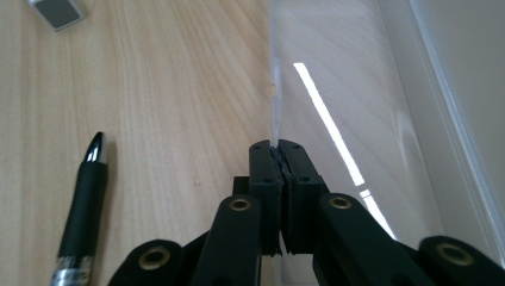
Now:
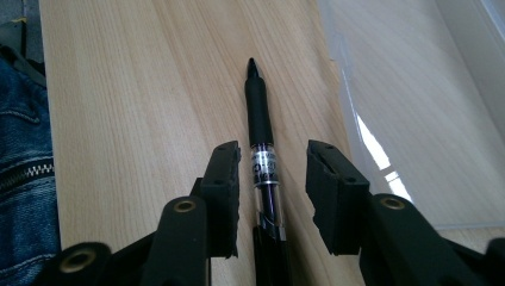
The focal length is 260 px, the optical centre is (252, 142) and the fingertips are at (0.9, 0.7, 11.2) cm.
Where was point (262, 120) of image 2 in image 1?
[79, 225]
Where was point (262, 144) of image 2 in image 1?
[69, 257]
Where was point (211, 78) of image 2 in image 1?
[56, 149]
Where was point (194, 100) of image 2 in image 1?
[27, 177]
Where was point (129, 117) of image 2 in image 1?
out of view
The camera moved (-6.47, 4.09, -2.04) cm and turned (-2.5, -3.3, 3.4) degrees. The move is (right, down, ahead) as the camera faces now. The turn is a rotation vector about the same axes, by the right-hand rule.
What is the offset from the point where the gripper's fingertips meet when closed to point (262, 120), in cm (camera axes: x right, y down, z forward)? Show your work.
Match in image 1: (79, 225)
Lens distortion: small
With the camera's turn undone = (79, 225) rotated by (2.5, 3.3, -3.4) degrees = (106, 219)
Parallax in x = 106 - 262 = -156 px
Pixels from centre = 106 - 252 = -146 px
Depth = (focal length * move right - pixels from centre * move ahead) / parallax = (260 * (-6.47) - (-146) * (-2.04)) / (-156) = (-1682.2 - 297.84) / (-156) = -1980.04 / (-156) = 12.7 cm
Right of the camera = (x - centre x) * depth / focal length = (262 - 252) * 12.7 / 260 = 0.5 cm
Down from the camera = (y - centre y) * depth / focal length = (120 - 142) * 12.7 / 260 = -1.1 cm
From the fingertips = (right, down, depth) - fingertips = (0.5, -1.1, 12.7) - (0.9, 0.7, 11.2) = (-0.4, -1.8, 1.5) cm
Between the fingers? no
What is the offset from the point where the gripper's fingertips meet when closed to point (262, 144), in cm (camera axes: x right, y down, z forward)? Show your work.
Match in image 1: (69, 257)
Lens distortion: small
With the camera's turn undone = (69, 257) rotated by (2.5, 3.3, -3.4) degrees = (100, 249)
Parallax in x = 100 - 262 = -162 px
Pixels from centre = 100 - 252 = -152 px
Depth = (focal length * move right - pixels from centre * move ahead) / parallax = (260 * (-6.47) - (-152) * (-2.04)) / (-162) = (-1682.2 - 310.08) / (-162) = -1992.28 / (-162) = 12.3 cm
Right of the camera = (x - centre x) * depth / focal length = (262 - 252) * 12.3 / 260 = 0.5 cm
Down from the camera = (y - centre y) * depth / focal length = (144 - 142) * 12.3 / 260 = 0.1 cm
From the fingertips = (right, down, depth) - fingertips = (0.5, 0.1, 12.3) - (0.9, 0.7, 11.2) = (-0.4, -0.6, 1.1) cm
Between the fingers? maybe
